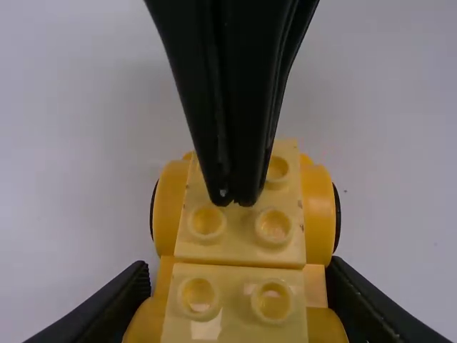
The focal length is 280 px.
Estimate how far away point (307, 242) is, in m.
0.077
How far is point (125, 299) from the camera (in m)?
0.067
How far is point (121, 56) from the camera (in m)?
0.171
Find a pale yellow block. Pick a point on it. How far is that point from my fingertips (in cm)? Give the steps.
Where the fingertips would meet: pixel (236, 275), depth ≈ 9.5 cm
Pale yellow block: pixel (221, 304), depth ≈ 6.2 cm
Forward = object depth − fingertip depth = 6.2 − 9.5 = -3.3 cm
Right of the fingertips ≈ -0.3 cm
Down from the fingertips ≈ -0.5 cm
Distance = √(forward² + right² + down²) = √((-3.3)² + (-0.3)² + (-0.5)²) = 3.4 cm
